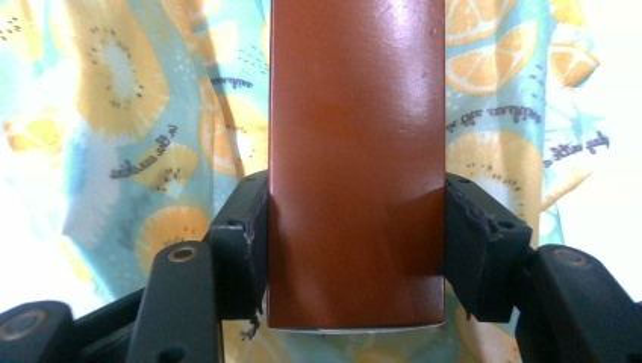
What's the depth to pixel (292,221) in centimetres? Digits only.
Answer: 8.7
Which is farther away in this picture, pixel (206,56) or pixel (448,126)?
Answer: pixel (206,56)
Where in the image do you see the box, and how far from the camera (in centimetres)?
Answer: (356,164), 8.8 cm
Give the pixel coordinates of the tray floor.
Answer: No tray floor in view
